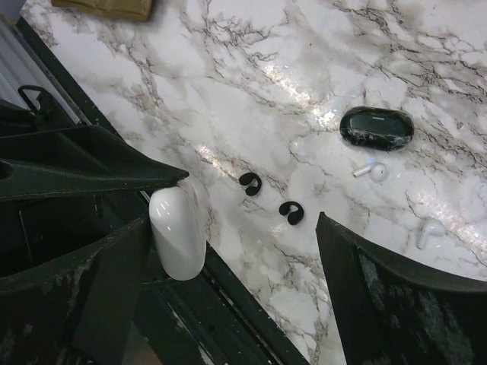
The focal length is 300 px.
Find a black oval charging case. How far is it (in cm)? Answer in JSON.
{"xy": [376, 128], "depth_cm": 28.0}
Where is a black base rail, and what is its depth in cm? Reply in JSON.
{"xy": [251, 304], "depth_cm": 34.7}
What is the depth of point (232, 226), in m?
0.355
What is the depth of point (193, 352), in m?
0.367
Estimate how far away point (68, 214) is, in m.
0.186
